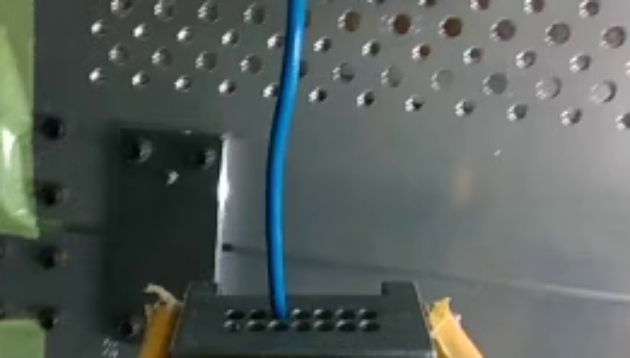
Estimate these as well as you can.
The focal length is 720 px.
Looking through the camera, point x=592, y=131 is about 28.9 centimeters away.
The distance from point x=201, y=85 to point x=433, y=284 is 13.1 centimeters.
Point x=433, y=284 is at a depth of 30.7 centimeters.
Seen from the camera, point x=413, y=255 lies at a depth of 30.7 centimeters.
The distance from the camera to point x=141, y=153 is 31.6 centimeters.
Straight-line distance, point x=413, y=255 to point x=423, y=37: 8.9 centimeters.
